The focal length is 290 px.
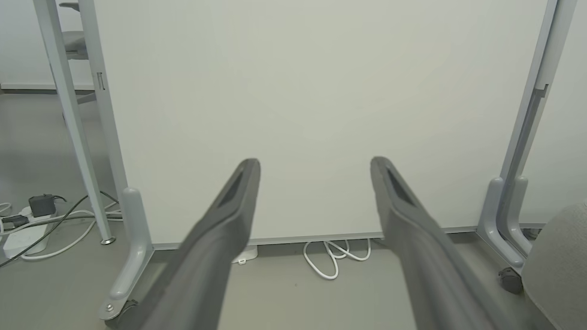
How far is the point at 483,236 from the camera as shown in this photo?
2.673 feet

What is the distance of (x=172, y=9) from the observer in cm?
57.1

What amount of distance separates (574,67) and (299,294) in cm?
89.0

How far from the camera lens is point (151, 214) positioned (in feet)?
2.535

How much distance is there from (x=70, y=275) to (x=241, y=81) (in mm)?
696

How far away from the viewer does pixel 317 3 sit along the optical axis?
569 millimetres

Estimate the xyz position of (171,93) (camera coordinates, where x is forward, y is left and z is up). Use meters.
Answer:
(0.642, 0.259, 0.153)

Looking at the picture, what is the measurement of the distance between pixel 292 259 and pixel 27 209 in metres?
0.921

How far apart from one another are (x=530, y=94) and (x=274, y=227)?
746 mm

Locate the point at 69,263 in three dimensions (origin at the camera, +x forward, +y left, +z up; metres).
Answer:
(0.869, 0.618, -0.273)

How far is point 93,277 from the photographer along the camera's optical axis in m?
0.820

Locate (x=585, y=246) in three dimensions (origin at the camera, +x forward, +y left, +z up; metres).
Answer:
(0.442, -0.494, -0.142)

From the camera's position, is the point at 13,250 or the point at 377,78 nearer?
the point at 377,78

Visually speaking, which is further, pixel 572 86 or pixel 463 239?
pixel 463 239

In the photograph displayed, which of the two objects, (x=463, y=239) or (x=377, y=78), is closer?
(x=377, y=78)

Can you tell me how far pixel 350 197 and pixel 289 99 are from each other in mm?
308

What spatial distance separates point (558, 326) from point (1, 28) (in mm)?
3772

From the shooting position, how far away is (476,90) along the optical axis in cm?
65.4

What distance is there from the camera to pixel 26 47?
2606mm

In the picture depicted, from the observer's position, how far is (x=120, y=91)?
0.638 m

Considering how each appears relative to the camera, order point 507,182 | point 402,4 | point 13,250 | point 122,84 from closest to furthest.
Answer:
point 402,4
point 122,84
point 507,182
point 13,250

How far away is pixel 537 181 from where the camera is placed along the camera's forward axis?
77.5 cm

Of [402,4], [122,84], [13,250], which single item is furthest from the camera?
[13,250]
